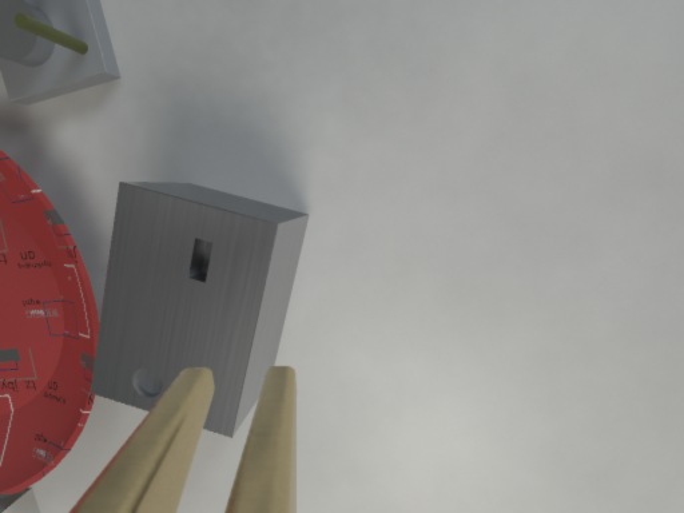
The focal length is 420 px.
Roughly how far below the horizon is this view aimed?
78 degrees.

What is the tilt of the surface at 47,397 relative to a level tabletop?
29 degrees.

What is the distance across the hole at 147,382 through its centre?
0.6 in.

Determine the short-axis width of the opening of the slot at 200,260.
0.3 in.

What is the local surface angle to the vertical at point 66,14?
90 degrees.

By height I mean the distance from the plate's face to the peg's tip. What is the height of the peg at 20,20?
1.4 in.

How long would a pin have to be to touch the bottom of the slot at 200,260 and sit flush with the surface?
0.5 in.

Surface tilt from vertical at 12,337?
90 degrees.

